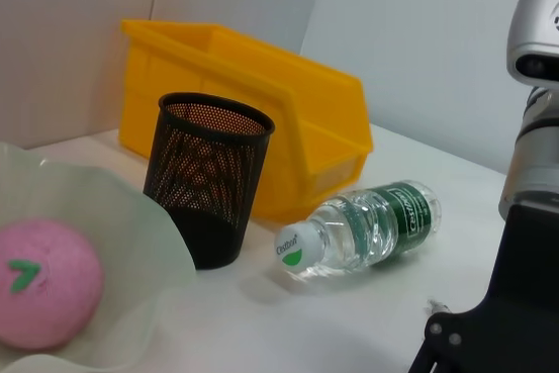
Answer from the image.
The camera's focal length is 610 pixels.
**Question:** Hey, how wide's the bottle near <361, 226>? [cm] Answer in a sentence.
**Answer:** The bottle near <361, 226> has a width of 6.0 centimeters.

